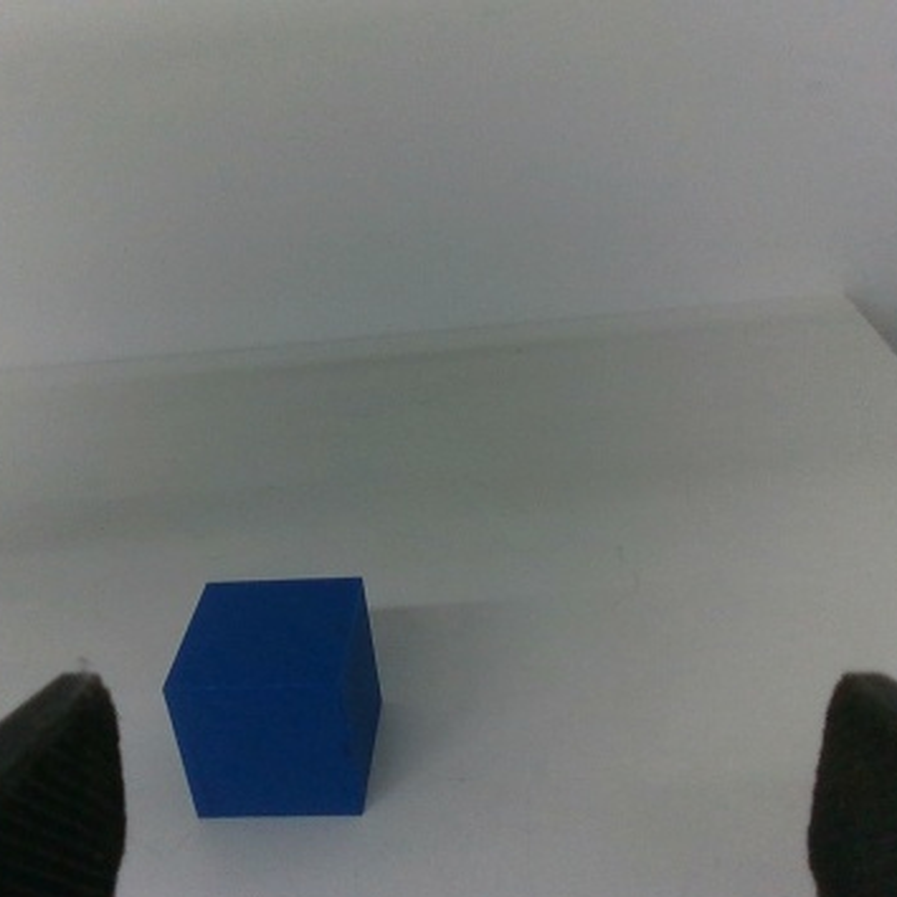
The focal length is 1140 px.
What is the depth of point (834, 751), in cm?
11.3
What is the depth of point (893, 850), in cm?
10.1
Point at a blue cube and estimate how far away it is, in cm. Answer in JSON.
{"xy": [274, 698], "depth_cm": 30.8}
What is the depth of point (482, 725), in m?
0.361
